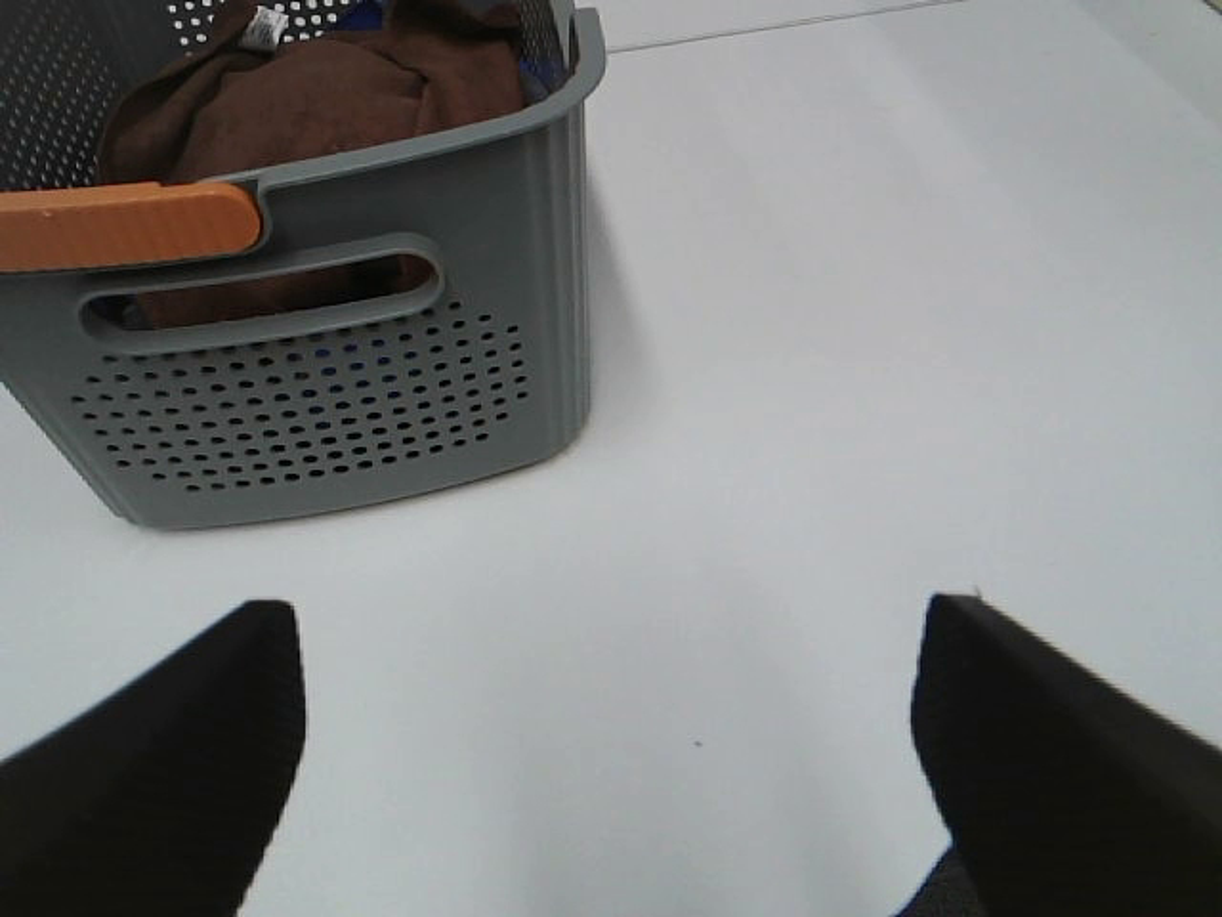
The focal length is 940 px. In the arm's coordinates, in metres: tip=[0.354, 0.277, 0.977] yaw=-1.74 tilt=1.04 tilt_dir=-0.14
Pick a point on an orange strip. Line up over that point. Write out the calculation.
Orange strip: pixel (125, 224)
Going straight down, the gripper lands: below the picture
Offset right in the picture ≈ -0.144 m
Offset up in the picture ≈ 0.169 m
Picture right, in the arm's axes = (cos(yaw), sin(yaw)) = (cos(-1.74), sin(-1.74)) = (-0.168, -0.986)
Picture up, in the arm's axes = (-sin(yaw), cos(yaw)) = (0.986, -0.168)
Move = offset right × picture right + offset up × picture up = -0.144 × (-0.168, -0.986) + 0.169 × (0.986, -0.168) = (0.191, 0.114) m
Goal = tip + move = (0.354, 0.277) + (0.191, 0.114) = (0.545, 0.391) m
Distance to move = √(0.191² + 0.114²) = 0.222 m
Lined up before the move (within 0.02 m)? 0.222 ≥ 0.02, so no
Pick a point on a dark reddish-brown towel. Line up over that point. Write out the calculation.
Dark reddish-brown towel: pixel (316, 98)
Going straight down, the gripper lands: below the picture
Offset right in the picture ≈ -0.131 m
Offset up in the picture ≈ 0.322 m
Picture right, in the arm's axes = (cos(yaw), sin(yaw)) = (cos(-1.74), sin(-1.74)) = (-0.168, -0.986)
Picture up, in the arm's axes = (-sin(yaw), cos(yaw)) = (0.986, -0.168)
Move = offset right × picture right + offset up × picture up = -0.131 × (-0.168, -0.986) + 0.322 × (0.986, -0.168) = (0.340, 0.075) m
Goal = tip + move = (0.354, 0.277) + (0.340, 0.075) = (0.694, 0.352) m
Distance to move = √(0.340² + 0.075²) = 0.348 m
Lined up before the move (within 0.02 m)? 0.348 ≥ 0.02, so no
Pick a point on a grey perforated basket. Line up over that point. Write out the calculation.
Grey perforated basket: pixel (327, 383)
Going straight down, the gripper lands: below the picture
Offset right in the picture ≈ -0.111 m
Offset up in the picture ≈ 0.186 m
Picture right, in the arm's axes = (cos(yaw), sin(yaw)) = (cos(-1.74), sin(-1.74)) = (-0.168, -0.986)
Picture up, in the arm's axes = (-sin(yaw), cos(yaw)) = (0.986, -0.168)
Move = offset right × picture right + offset up × picture up = -0.111 × (-0.168, -0.986) + 0.186 × (0.986, -0.168) = (0.202, 0.078) m
Goal = tip + move = (0.354, 0.277) + (0.202, 0.078) = (0.556, 0.355) m
Distance to move = √(0.202² + 0.078²) = 0.217 m
Lined up before the move (within 0.02 m)? 0.217 ≥ 0.02, so no
